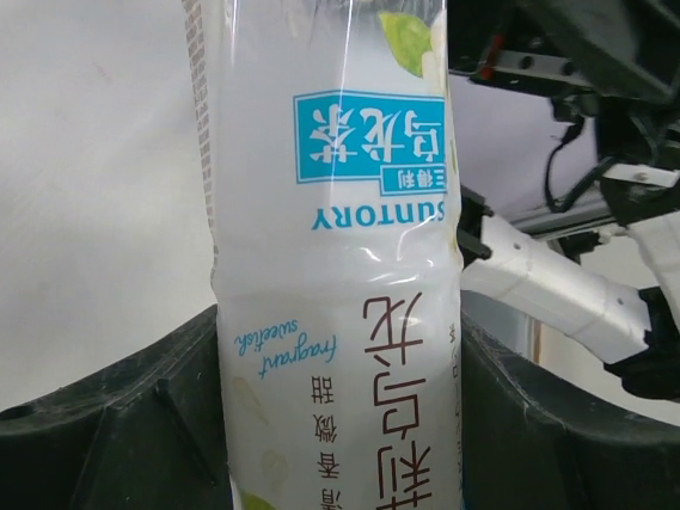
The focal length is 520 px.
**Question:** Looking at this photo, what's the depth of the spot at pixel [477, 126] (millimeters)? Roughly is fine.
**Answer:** around 724 millimeters

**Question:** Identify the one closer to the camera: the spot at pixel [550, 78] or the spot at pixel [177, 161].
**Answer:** the spot at pixel [550, 78]

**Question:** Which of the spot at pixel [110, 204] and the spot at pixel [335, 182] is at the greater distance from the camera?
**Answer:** the spot at pixel [110, 204]

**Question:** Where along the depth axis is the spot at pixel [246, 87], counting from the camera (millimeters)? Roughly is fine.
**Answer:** around 99 millimeters

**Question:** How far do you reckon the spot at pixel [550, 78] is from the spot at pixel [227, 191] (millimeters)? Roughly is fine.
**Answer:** around 179 millimeters

